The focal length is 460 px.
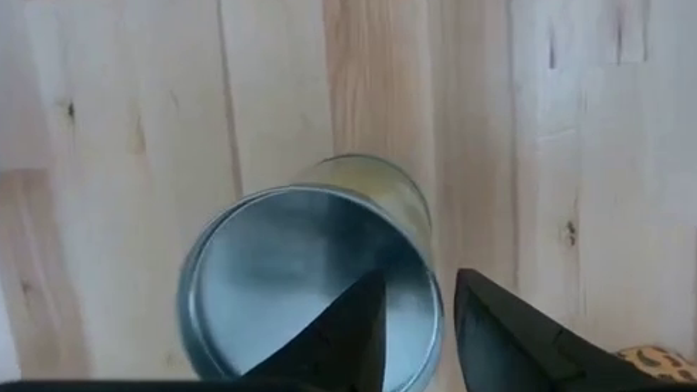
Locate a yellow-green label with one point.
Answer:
(376, 179)

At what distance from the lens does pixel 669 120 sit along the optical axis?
0.594ft

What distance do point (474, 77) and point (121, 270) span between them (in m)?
0.190

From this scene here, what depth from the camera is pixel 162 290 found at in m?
0.230

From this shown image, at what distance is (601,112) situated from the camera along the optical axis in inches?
7.28

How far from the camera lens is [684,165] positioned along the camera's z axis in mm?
182

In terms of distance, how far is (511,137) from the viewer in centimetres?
19.2

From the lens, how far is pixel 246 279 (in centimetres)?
11.2

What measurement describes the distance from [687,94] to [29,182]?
0.300 meters

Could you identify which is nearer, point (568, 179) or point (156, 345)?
point (568, 179)

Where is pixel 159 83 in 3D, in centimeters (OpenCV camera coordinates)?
(-8.4, -5.1, 21.4)

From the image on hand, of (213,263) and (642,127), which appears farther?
(642,127)

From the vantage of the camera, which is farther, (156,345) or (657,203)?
(156,345)

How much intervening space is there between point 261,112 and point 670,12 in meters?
0.174

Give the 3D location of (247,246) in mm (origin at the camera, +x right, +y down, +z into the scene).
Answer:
(-24, 12, 111)

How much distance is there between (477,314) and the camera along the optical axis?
83 millimetres

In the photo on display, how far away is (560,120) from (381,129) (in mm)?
76

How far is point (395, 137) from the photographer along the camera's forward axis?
0.200 metres
